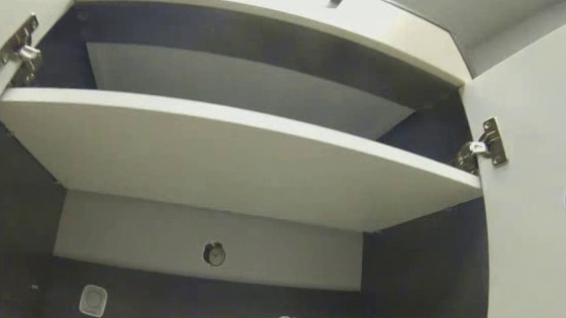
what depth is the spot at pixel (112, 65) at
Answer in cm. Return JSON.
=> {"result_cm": 38.4}
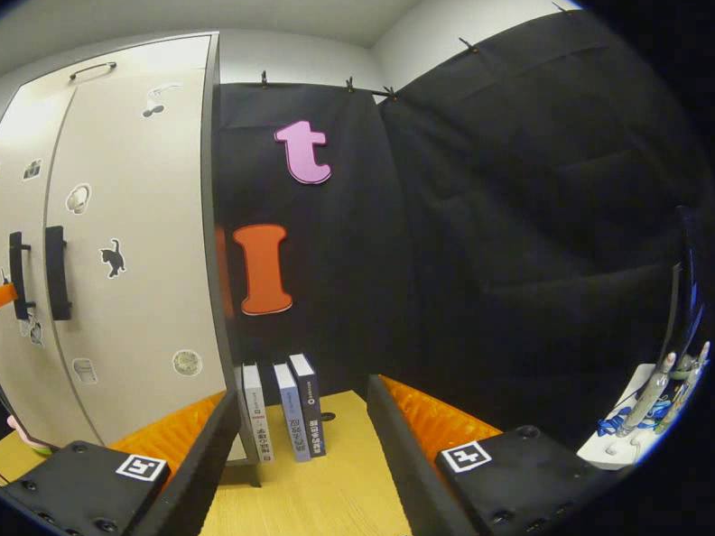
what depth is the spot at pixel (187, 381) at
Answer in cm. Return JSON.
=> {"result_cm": 32.2}
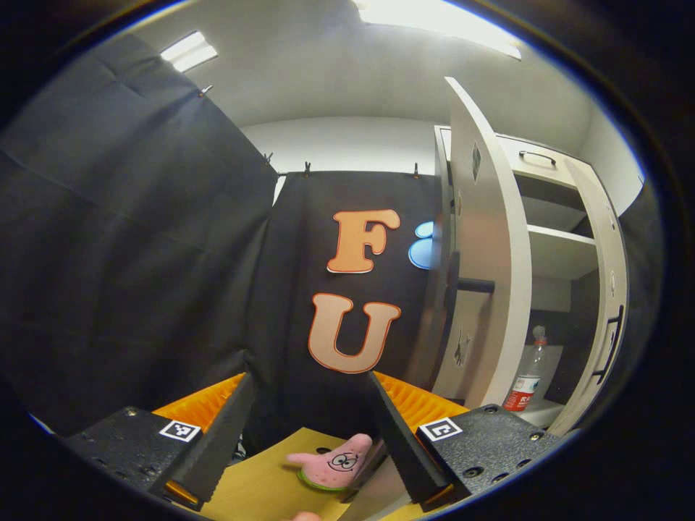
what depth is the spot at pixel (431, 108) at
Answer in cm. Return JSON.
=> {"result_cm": 130.1}
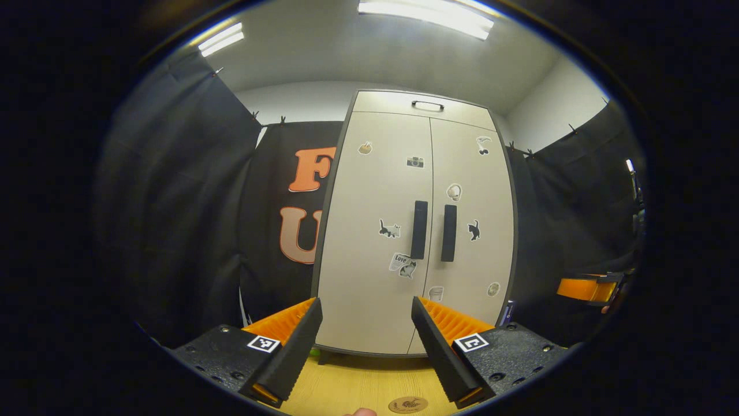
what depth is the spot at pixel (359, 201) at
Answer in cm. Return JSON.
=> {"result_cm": 45.5}
